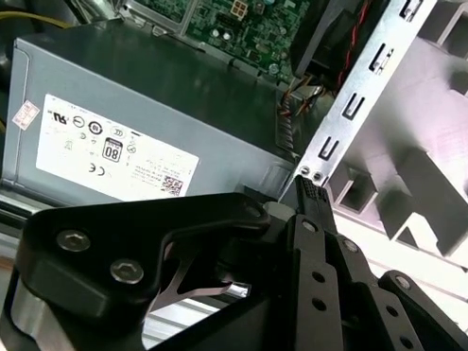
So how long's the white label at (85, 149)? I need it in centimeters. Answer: 7.8
